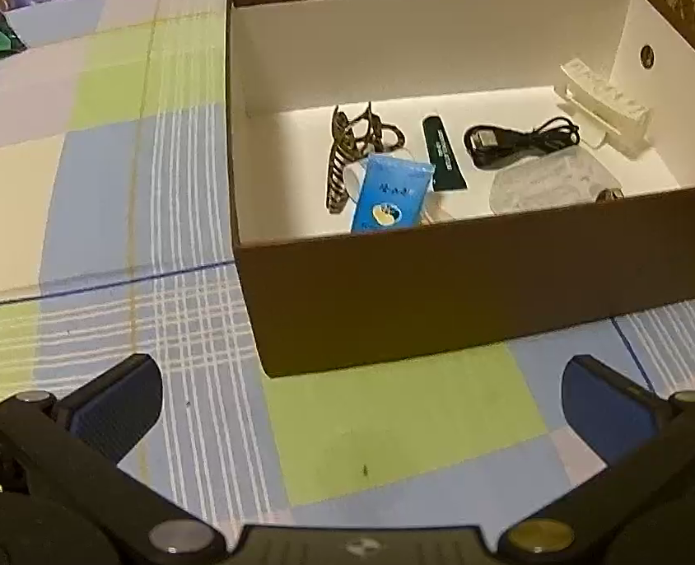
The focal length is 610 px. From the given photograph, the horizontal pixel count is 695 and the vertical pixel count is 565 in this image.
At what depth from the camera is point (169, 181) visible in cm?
45.3

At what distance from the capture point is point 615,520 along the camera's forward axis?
0.210ft

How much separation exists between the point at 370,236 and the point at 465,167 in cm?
22.2

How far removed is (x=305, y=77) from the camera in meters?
0.466

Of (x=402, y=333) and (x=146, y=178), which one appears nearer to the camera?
(x=402, y=333)

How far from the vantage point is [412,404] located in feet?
1.127

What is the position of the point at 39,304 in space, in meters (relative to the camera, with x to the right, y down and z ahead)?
(-0.211, 0.019, 0.386)

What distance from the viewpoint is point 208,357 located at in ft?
1.195

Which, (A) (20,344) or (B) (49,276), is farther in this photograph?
(B) (49,276)

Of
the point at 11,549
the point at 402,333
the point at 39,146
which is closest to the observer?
the point at 11,549

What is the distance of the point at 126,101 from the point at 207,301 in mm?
240

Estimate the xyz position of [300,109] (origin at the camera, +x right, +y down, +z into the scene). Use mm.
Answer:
(-39, -140, 487)

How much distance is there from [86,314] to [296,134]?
21.6 cm

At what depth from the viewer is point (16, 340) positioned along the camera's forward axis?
1.207 feet

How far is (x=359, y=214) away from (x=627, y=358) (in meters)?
0.194

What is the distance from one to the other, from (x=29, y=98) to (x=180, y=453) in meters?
0.398

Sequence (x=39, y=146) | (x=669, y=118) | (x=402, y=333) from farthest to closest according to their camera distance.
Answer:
(x=39, y=146) > (x=669, y=118) > (x=402, y=333)

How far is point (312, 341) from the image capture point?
1.059 feet

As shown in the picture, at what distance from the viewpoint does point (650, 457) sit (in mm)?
76

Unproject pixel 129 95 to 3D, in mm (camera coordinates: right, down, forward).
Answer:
(-201, -166, 519)

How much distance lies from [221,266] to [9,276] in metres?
0.160

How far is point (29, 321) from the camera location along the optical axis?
0.377m

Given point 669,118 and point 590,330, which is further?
point 669,118
